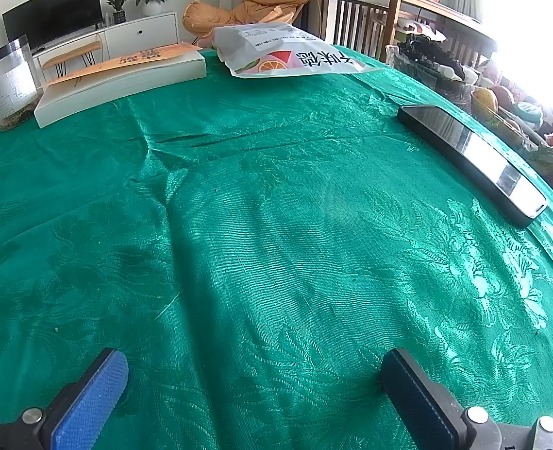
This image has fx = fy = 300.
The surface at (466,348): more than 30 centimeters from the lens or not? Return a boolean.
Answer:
False
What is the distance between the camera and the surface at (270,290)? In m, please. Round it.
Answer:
~0.13 meters.
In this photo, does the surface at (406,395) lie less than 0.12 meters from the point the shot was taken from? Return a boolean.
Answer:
True
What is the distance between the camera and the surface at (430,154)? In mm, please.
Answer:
~226 millimeters.
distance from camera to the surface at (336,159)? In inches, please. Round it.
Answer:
~8 inches.
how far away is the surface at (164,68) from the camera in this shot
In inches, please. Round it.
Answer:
~11 inches.
